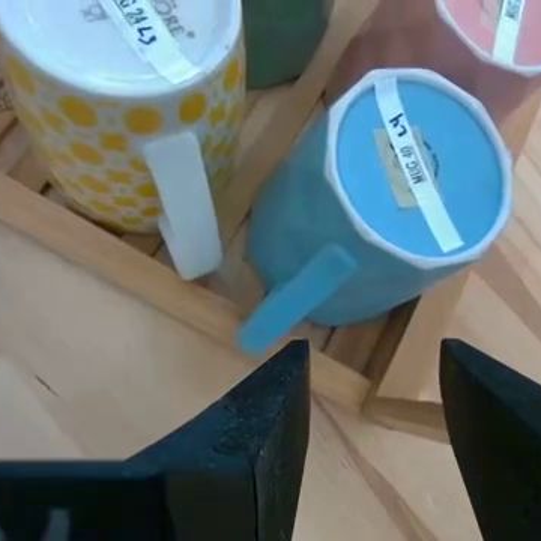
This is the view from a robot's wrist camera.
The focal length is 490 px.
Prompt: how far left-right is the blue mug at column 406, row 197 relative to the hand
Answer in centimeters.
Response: right: 1.2 cm

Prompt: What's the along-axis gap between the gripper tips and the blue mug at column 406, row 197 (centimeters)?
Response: roughly 5.6 cm

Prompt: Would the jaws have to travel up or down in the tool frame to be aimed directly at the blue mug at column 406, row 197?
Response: up

